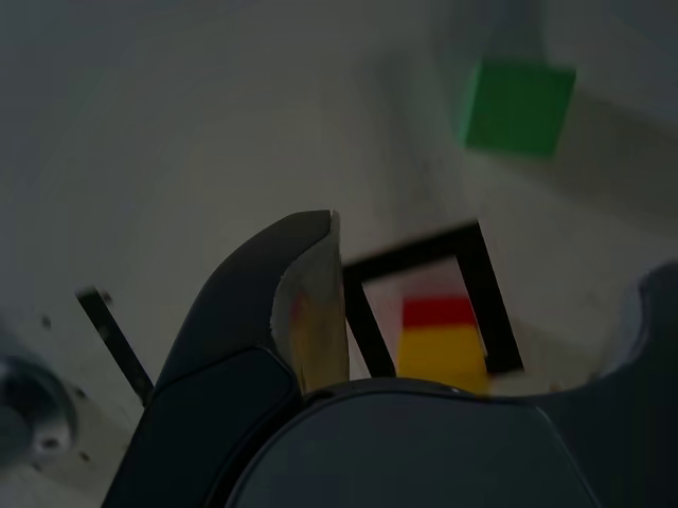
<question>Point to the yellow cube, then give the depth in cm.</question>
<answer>(445, 352), 21.0 cm</answer>
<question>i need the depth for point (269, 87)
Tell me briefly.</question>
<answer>Somewhere near 23.6 cm.</answer>
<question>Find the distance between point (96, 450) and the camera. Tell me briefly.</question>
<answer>Looks like 36.1 cm.</answer>
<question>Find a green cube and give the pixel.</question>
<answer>(518, 107)</answer>
